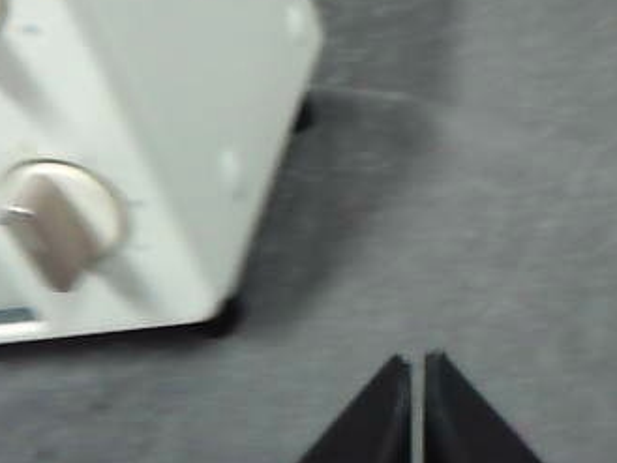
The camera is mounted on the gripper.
- Which has the larger distance to the camera, the surface at (x=289, y=203) or the surface at (x=565, y=458)?
- the surface at (x=289, y=203)
- Estimate the true distance between the surface at (x=565, y=458) and the surface at (x=289, y=203).
- 184 millimeters
- What's the z-distance of the surface at (x=21, y=343) from the camera?
- 359 millimeters
- Find the distance between the surface at (x=235, y=263) and the camera.
- 304 millimeters
- When you look at this picture and think about how far things are from the camera, which would you say is nearer, the surface at (x=233, y=141) or the surface at (x=38, y=79)?
- the surface at (x=38, y=79)
- Can you tell how far the surface at (x=231, y=437) is from the camera?
- 287 millimeters
